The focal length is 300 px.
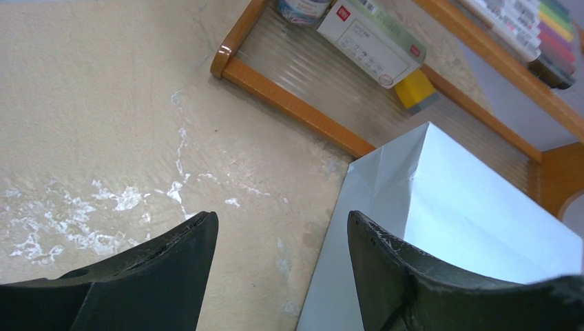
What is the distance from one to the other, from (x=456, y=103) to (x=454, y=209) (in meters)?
0.271

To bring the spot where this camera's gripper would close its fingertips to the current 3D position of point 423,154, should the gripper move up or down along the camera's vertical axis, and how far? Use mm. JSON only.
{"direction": "up", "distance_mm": 35}

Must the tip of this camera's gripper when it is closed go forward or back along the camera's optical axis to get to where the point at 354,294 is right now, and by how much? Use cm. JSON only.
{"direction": "forward", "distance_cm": 6.6}

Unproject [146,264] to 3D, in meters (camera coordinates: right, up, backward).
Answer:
(-0.041, -0.026, -0.080)

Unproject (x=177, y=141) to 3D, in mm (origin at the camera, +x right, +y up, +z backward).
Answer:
(-104, 24, -260)

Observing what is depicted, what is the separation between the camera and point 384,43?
1.034ft

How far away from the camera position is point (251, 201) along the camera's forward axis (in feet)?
0.895

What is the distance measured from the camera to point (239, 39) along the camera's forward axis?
0.877 feet

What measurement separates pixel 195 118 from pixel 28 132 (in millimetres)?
120

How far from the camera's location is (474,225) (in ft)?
0.743

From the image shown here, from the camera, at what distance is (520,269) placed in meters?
0.235

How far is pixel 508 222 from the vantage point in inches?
9.58

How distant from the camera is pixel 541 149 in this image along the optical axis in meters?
0.474

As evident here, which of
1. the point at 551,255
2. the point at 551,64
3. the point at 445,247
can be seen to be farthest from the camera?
the point at 551,255

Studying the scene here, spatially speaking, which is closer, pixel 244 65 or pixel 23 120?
pixel 23 120

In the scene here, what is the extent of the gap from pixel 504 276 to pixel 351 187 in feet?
0.466

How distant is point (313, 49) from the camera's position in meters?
0.350

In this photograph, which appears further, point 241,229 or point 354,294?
point 241,229

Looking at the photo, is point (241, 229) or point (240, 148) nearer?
point (241, 229)

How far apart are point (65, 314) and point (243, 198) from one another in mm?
220

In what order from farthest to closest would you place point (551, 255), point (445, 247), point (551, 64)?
point (551, 255)
point (551, 64)
point (445, 247)

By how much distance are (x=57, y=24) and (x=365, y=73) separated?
1.043ft

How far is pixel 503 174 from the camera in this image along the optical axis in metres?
0.449

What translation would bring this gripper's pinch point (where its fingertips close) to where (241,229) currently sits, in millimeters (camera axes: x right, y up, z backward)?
(-41, -30, -113)

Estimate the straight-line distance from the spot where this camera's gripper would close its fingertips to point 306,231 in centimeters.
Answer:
14.5

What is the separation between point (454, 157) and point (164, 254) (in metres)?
0.227

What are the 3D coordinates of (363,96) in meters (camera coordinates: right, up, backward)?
(0.084, 0.089, -0.367)
